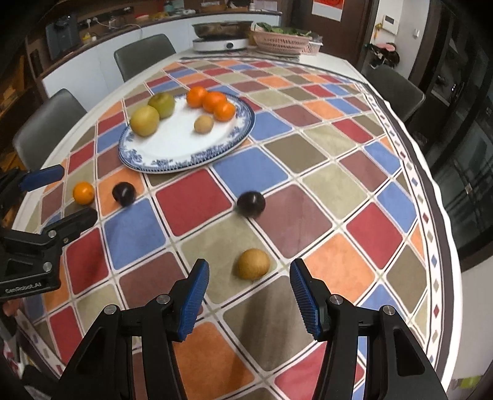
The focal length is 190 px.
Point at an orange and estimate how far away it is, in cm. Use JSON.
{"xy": [196, 95], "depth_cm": 27.1}
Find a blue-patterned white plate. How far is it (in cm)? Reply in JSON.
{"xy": [175, 147], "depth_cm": 23.7}
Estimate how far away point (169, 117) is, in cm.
27.9
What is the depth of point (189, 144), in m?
0.241
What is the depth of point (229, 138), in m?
0.236
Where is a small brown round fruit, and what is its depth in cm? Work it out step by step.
Location: (254, 261)
Edges: (236, 264), (270, 264)
Size in pixels = 270 - 236 = 34 px
True size ≈ 2.7 cm
Distance = focal length × true size / size in pixels = 190 × 2.7 / 34 = 15.1 cm
